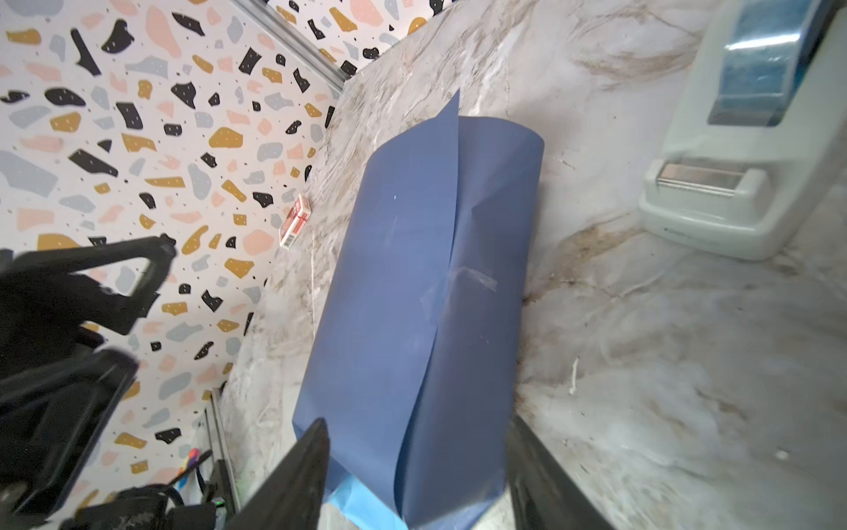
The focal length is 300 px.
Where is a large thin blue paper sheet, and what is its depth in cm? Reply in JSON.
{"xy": [410, 376], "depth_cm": 14.3}
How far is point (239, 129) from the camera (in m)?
0.629
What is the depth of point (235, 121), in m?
0.623
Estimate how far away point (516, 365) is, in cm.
18.5
